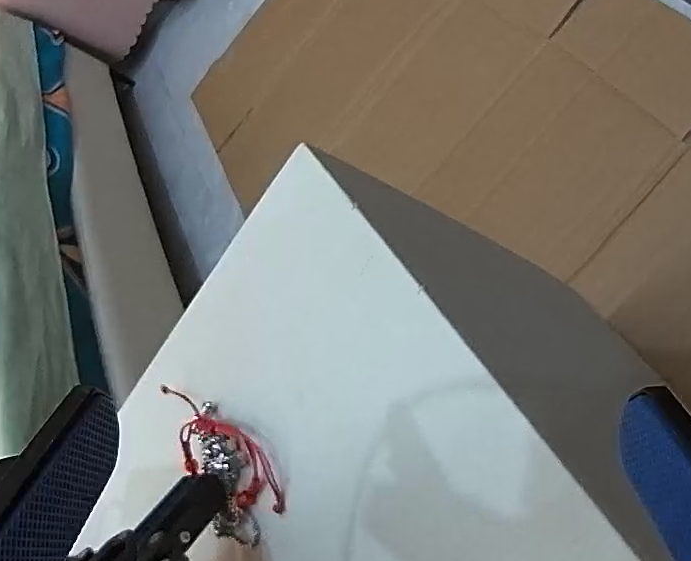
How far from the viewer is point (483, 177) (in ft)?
2.495

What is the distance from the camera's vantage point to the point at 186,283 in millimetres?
1136

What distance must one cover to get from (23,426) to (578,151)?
0.690 meters

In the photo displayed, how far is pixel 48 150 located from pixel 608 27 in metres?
0.941

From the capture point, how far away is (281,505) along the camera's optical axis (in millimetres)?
263

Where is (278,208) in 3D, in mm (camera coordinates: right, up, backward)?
(-34, 36, -306)

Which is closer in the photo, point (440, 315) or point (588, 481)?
point (588, 481)

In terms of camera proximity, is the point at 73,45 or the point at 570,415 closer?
the point at 570,415

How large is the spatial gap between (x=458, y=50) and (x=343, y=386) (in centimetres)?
71.0

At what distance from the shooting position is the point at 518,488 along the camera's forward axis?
0.190m

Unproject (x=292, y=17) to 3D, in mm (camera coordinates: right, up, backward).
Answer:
(-108, 517, -1140)

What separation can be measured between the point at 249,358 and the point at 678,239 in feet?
1.589

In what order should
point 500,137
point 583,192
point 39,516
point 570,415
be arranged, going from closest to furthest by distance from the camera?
1. point 39,516
2. point 570,415
3. point 583,192
4. point 500,137

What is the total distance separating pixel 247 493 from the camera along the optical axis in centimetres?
27.4

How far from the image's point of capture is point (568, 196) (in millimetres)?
673

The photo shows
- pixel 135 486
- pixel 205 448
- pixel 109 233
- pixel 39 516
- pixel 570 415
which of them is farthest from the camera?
pixel 109 233

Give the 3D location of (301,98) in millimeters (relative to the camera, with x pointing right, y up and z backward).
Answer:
(-79, 319, -1052)

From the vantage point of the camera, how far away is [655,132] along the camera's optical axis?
61.3 centimetres

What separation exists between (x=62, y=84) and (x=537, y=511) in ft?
4.374

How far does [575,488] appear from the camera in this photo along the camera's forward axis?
176 mm

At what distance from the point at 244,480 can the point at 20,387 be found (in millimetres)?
455

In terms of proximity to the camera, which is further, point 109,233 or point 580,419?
point 109,233

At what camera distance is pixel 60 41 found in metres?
1.363
